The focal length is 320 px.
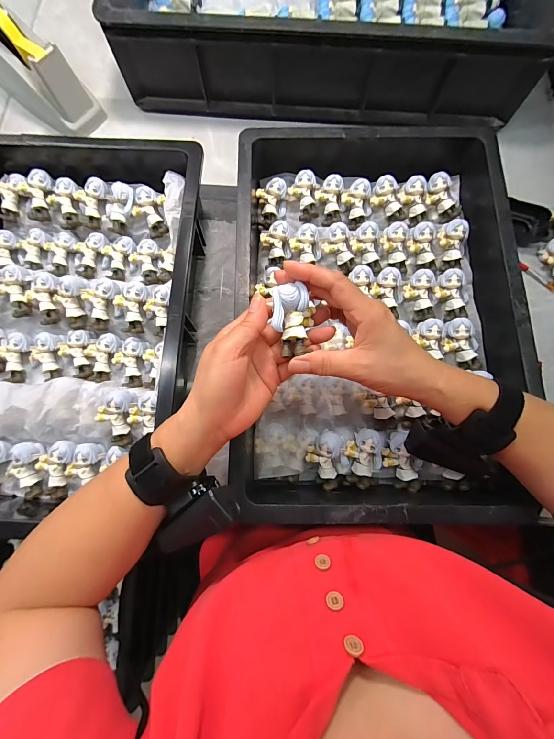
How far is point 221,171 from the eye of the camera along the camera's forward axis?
18.36 inches

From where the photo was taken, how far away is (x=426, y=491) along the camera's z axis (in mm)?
353

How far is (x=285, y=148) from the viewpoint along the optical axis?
1.294 ft

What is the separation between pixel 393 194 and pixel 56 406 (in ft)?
1.586

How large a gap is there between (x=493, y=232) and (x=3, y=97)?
0.739m

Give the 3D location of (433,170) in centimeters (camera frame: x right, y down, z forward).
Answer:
(20.6, -26.1, 41.9)

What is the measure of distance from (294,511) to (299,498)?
0.242ft

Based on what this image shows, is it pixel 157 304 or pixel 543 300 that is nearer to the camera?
pixel 157 304

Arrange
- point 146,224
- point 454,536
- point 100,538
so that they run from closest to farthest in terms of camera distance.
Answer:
1. point 100,538
2. point 146,224
3. point 454,536

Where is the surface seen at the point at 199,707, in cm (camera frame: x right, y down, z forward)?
(-3.9, 16.9, 16.0)

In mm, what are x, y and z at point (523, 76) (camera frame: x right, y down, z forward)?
(305, -363, 395)

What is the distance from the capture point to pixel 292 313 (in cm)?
26.3

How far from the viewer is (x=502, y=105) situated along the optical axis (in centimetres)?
42.9

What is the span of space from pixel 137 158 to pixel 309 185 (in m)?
0.224

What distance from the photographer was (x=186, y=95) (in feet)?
1.485

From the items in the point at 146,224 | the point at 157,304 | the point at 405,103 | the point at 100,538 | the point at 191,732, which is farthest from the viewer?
the point at 405,103

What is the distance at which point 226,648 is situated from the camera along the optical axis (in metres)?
0.186

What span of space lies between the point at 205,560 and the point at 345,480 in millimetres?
237

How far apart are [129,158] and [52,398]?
315mm

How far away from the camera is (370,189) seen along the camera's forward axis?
16.12 inches

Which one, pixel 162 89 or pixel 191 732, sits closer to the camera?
pixel 191 732

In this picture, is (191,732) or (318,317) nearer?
(191,732)

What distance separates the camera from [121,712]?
0.194 m
